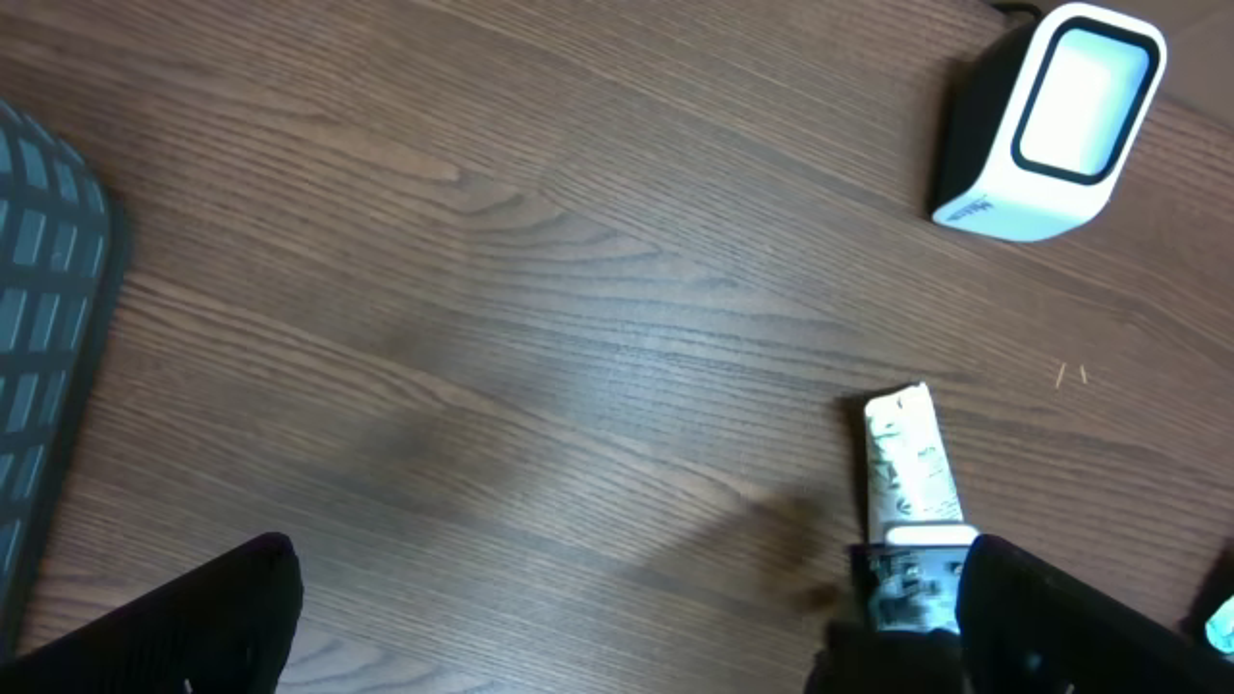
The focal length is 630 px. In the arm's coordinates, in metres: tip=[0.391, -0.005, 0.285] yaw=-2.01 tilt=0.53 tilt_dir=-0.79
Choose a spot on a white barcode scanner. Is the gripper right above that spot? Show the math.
White barcode scanner: at (1055, 95)
Where the gripper would land: (522, 421)
Error right in the picture ~ 0.300 m
Error up in the picture ~ 0.193 m
Picture right, in the arm's axes = (cos(yaw), sin(yaw)) = (cos(-2.01), sin(-2.01)) = (-0.425, -0.905)
Picture up, in the arm's axes = (-sin(yaw), cos(yaw)) = (0.905, -0.425)
Move = error right * picture right + error up * picture up = 0.300 * (-0.425, -0.905) + 0.193 * (0.905, -0.425) = (0.047, -0.354) m
New position = tip + move = (0.391, -0.005) + (0.047, -0.354) = (0.438, -0.359) m
Length of the move = sqrt(0.047**2 + (-0.354)**2) = 0.357 m
Lined up (within 0.02 m)? 0.357 >= 0.02, so no
